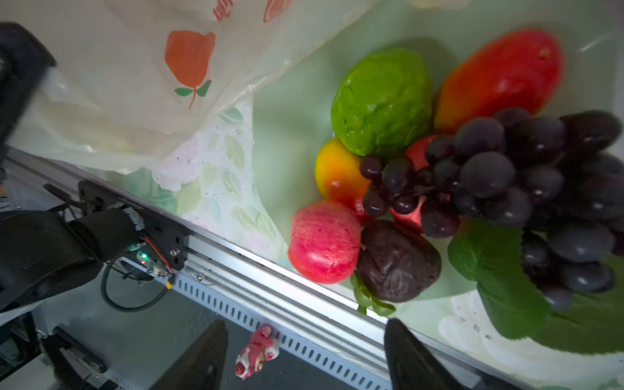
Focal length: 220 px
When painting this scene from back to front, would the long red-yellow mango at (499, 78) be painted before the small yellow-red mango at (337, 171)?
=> no
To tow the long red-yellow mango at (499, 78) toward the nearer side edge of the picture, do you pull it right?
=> yes
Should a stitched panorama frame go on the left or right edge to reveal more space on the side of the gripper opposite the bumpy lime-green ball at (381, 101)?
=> left
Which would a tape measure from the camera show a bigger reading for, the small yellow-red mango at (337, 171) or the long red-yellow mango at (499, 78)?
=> the small yellow-red mango
